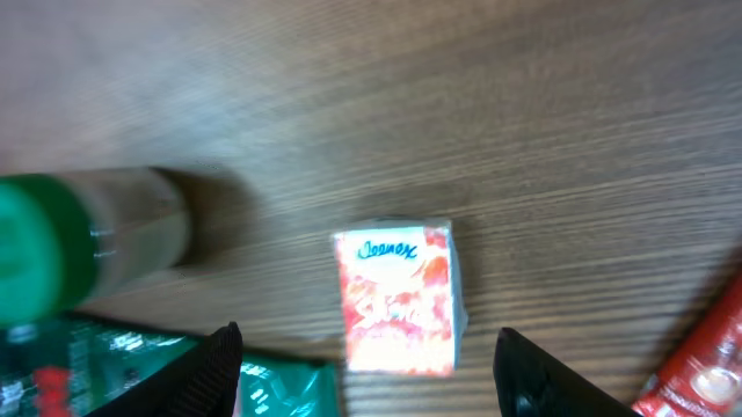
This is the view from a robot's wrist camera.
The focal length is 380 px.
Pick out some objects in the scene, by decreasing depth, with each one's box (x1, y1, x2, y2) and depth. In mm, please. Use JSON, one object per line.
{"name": "green snack bag", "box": [0, 314, 340, 417], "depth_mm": 269}
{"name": "red snack bag", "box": [334, 219, 466, 376], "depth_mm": 171}
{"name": "red snack bag", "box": [633, 277, 742, 417], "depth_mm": 163}
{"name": "green-lidded container", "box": [0, 168, 190, 328], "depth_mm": 159}

